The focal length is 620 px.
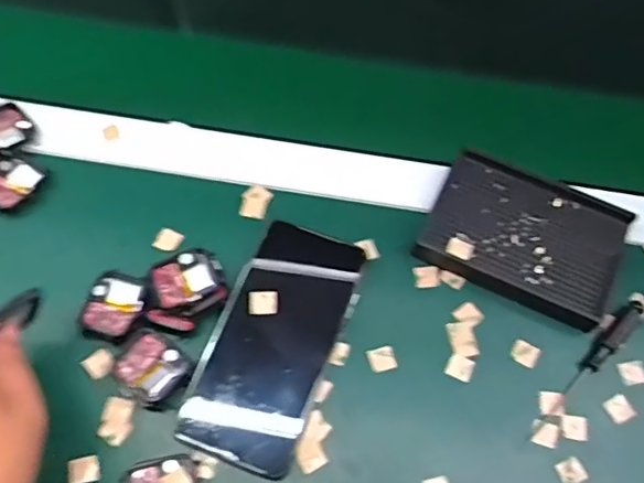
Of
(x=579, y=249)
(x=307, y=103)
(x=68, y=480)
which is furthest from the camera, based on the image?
(x=307, y=103)

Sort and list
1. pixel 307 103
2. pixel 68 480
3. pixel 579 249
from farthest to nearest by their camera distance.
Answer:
1. pixel 307 103
2. pixel 579 249
3. pixel 68 480

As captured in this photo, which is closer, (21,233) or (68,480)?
(68,480)

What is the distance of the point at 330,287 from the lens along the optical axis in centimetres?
42.7

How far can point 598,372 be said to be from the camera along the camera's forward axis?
0.41 m

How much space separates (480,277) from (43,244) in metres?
0.31

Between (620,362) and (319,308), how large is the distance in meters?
0.21

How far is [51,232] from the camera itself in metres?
0.46

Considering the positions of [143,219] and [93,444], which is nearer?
[93,444]

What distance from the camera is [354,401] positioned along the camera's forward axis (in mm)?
410

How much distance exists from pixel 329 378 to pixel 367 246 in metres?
0.10

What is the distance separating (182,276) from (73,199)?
11.8 centimetres

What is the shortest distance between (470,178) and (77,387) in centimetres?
30.8

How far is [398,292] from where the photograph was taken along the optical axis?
43.5 centimetres

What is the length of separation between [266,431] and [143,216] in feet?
0.60

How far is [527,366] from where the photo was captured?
418 millimetres

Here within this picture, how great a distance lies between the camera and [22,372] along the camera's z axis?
1.152 ft

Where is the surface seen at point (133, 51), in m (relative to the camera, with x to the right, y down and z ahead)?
(-0.163, -0.165, 0.554)

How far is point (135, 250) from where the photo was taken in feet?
1.50

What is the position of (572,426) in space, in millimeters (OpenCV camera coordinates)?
(164, 121, 400)

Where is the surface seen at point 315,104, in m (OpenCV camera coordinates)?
(-0.005, -0.128, 0.588)

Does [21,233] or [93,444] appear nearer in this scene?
[93,444]

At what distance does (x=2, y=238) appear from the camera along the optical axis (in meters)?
0.46
